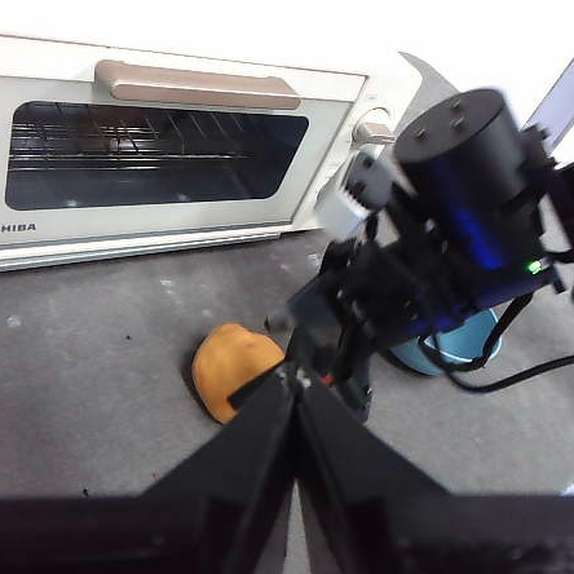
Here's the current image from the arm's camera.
Query: Please state the horizontal and vertical adjustment that aligns the gripper's axis with the cream Toshiba oven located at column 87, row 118. (Unit: cm)
Result: Left 13 cm, then up 3 cm
Query: How far ahead, along the approach direction, is the cream Toshiba oven from the gripper fingers in cm?
Result: 28 cm
